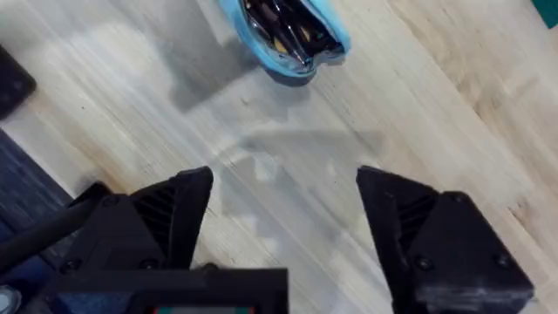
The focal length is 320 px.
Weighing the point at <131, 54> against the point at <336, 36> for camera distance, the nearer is the point at <336, 36>.
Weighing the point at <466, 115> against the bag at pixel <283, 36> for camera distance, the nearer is the bag at pixel <283, 36>.
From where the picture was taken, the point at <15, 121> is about 0.38 m away.
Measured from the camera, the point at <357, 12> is 0.39 m away.
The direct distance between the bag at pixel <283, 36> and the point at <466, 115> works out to 0.25 m.
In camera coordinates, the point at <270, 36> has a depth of 0.36 m.
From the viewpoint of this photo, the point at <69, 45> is 0.38 m away.
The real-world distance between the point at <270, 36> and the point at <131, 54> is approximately 0.17 m.
